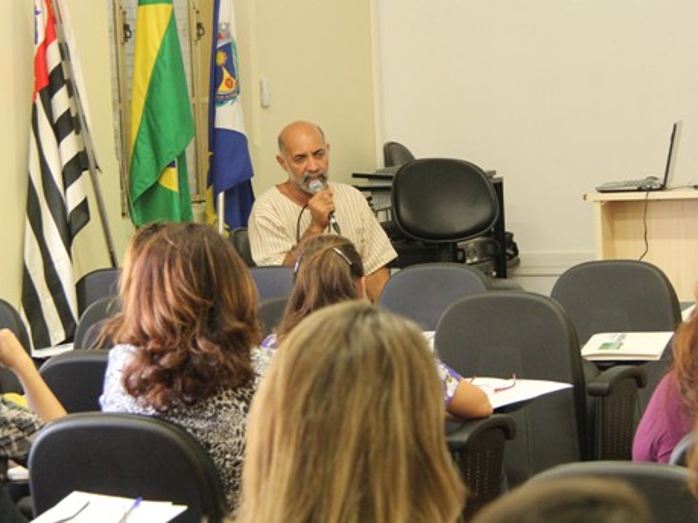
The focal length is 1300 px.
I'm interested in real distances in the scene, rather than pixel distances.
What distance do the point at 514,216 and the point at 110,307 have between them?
18.7 ft

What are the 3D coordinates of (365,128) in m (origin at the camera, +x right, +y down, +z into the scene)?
(0.13, -1.01, 9.94)

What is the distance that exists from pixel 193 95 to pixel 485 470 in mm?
4677

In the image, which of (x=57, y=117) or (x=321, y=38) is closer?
(x=57, y=117)

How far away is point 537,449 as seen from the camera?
4.13m

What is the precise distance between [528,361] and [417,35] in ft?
20.6

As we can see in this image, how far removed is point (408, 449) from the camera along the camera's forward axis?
4.89ft

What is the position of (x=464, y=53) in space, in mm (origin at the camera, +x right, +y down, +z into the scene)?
(867, -1557, 9796)

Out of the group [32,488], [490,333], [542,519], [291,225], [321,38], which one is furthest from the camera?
[321,38]

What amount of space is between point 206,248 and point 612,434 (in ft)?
6.17

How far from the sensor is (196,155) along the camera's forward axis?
787 centimetres

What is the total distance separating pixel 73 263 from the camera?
20.8 ft

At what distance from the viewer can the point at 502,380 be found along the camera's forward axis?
12.7ft

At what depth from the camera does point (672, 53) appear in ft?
30.1

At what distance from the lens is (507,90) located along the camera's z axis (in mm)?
9678

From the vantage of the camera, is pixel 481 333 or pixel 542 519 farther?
pixel 481 333

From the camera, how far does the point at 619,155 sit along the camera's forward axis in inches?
369

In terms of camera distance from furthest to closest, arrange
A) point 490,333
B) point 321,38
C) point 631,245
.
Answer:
point 321,38 > point 631,245 > point 490,333

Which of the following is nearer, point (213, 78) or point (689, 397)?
point (689, 397)

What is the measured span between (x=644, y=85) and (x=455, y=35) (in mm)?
1470

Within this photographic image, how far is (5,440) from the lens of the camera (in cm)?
297

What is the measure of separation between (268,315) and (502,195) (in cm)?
513

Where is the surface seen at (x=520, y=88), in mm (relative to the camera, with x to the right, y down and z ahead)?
(1266, -1272, 9633)
